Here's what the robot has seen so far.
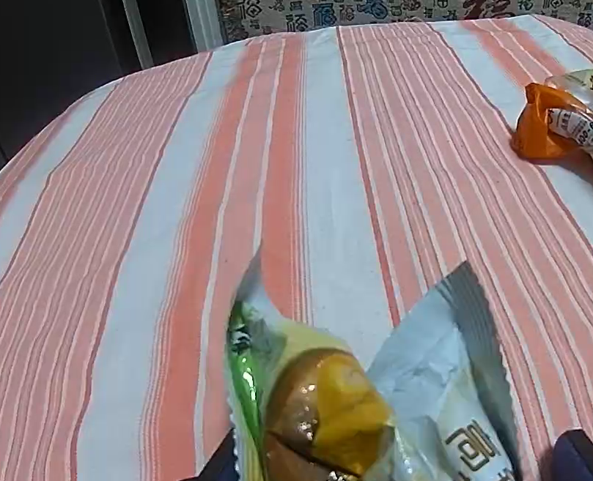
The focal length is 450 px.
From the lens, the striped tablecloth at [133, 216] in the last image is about 219 millimetres away.
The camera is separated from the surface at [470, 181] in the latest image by 190 millimetres.
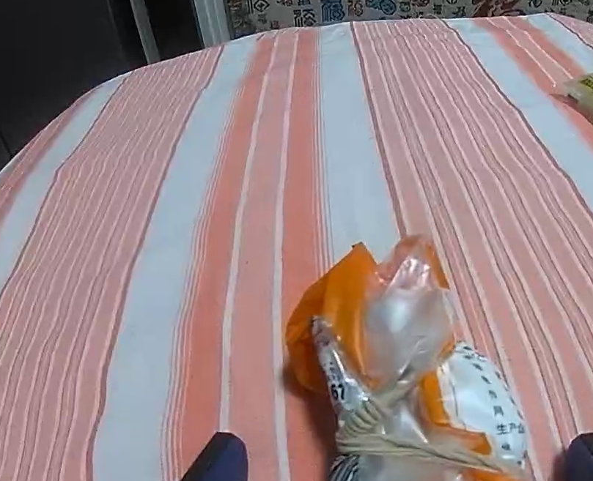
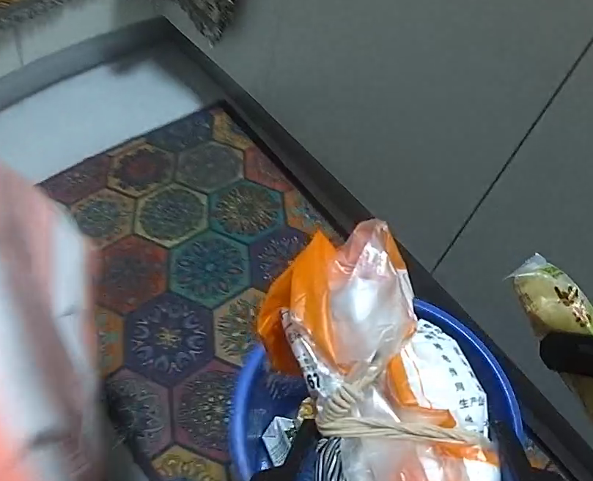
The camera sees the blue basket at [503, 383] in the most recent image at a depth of 362 millimetres.
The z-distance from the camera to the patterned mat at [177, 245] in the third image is 717 millimetres.
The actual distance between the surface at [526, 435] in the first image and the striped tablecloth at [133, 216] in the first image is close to 198 millimetres.
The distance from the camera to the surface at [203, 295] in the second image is 167 millimetres.
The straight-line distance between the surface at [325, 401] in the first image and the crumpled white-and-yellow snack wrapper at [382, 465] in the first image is 16 millimetres.
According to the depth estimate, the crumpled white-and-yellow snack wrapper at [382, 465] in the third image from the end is 72 millimetres from the camera.
